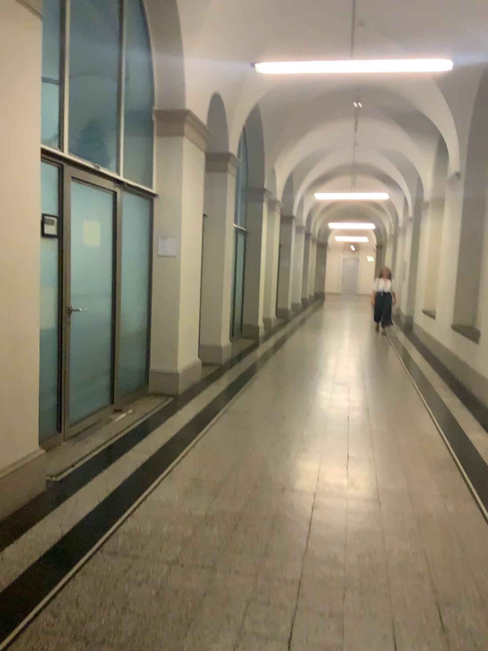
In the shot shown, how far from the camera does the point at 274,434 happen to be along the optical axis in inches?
176

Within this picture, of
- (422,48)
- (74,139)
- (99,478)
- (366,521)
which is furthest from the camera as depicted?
(74,139)

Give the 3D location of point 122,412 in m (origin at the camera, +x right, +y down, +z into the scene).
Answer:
(-1.11, 0.86, 4.95)

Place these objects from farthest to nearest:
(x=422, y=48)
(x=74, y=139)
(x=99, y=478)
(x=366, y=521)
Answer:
1. (x=74, y=139)
2. (x=422, y=48)
3. (x=99, y=478)
4. (x=366, y=521)

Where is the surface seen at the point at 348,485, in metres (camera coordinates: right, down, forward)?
(0.69, 1.09, 3.52)

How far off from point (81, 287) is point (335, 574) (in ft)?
10.1

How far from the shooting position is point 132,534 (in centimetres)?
280

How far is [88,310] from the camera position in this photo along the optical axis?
15.5ft

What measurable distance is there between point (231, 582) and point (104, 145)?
398 centimetres

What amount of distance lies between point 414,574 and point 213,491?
1.30m

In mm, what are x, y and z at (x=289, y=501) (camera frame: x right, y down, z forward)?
(283, 1104, 3268)

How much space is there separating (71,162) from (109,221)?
0.85m

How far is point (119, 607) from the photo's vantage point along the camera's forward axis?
2209 millimetres

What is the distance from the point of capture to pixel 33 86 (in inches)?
116

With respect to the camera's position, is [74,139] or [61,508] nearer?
[61,508]

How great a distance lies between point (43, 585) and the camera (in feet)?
7.64

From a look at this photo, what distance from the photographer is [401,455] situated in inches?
163

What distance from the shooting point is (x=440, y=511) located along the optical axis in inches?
126

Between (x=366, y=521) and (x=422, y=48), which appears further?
(x=422, y=48)

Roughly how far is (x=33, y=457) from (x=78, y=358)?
1465 mm

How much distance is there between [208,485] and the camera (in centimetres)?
344

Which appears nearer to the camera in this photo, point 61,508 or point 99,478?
point 61,508

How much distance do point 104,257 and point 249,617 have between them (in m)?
3.54
